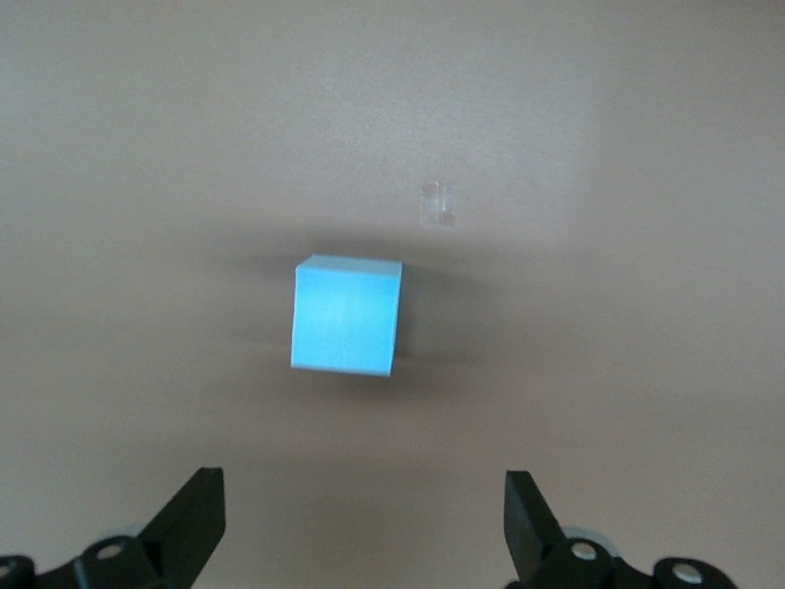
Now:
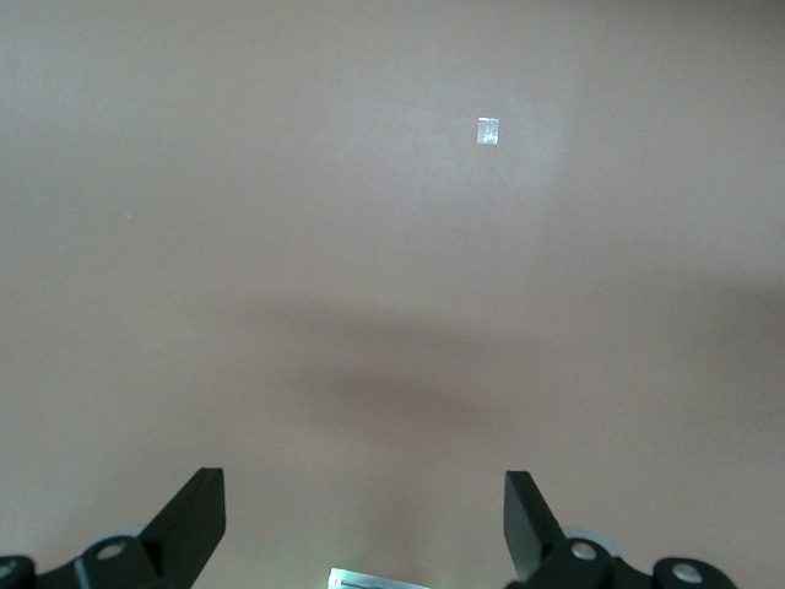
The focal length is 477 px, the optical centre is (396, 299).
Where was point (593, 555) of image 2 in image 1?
on the gripper
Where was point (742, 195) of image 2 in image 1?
out of view
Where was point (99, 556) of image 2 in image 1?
on the gripper
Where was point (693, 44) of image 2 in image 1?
out of view
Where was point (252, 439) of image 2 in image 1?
out of view
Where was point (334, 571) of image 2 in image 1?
out of view
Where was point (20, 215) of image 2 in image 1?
out of view
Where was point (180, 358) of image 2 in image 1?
out of view
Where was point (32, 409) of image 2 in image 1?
out of view
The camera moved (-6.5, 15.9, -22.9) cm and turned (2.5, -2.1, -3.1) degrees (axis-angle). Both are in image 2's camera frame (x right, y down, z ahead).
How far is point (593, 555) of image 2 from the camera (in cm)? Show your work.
Match in image 1: it moves with the camera, so can't triangulate
Estimated depth ≈ 10.3 cm
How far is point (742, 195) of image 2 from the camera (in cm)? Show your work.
Match in image 1: out of view, so can't triangulate
Estimated depth ≈ 55.5 cm
